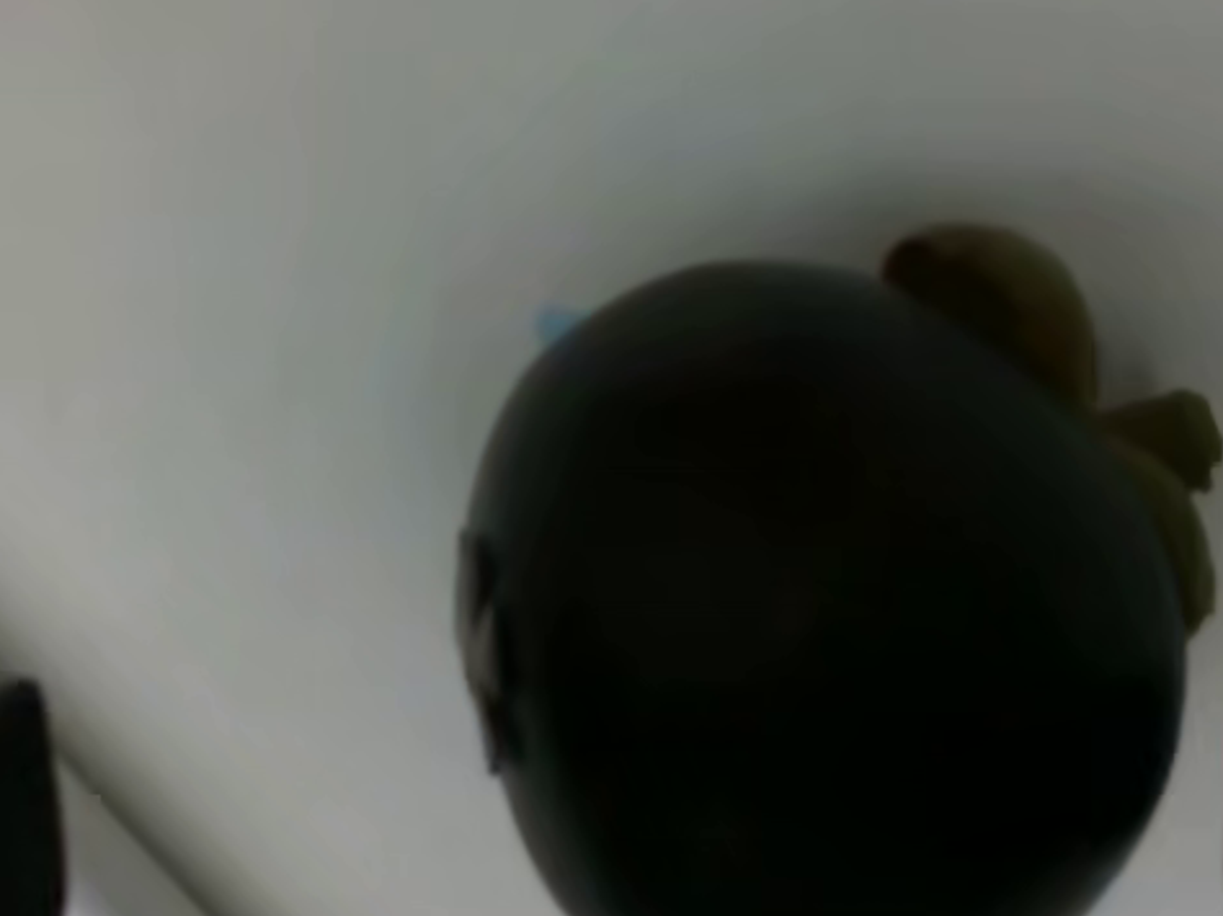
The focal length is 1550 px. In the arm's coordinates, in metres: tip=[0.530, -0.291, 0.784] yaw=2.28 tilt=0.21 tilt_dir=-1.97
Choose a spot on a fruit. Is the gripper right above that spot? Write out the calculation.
Fruit: at (829, 679)
Where the gripper would land: (655, 751)
Error right in the image ≈ 0.013 m
Error up in the image ≈ 0.009 m
Image right, in the arm's axes = (cos(yaw), sin(yaw)) = (cos(2.28), sin(2.28)) = (-0.651, 0.759)
Image up, in the arm's axes = (-sin(yaw), cos(yaw)) = (-0.759, -0.651)
Move = error right × image right + error up × image up = 0.013 × (-0.651, 0.759) + 0.009 × (-0.759, -0.651) = (-0.015, 0.004) m
New position = tip + move = (0.530, -0.291) + (-0.015, 0.004) = (0.515, -0.287) m
Distance to move = √((-0.015)² + 0.004²) = 0.016 m
Lined up (within 0.02 m)? 0.016 < 0.02, so yes
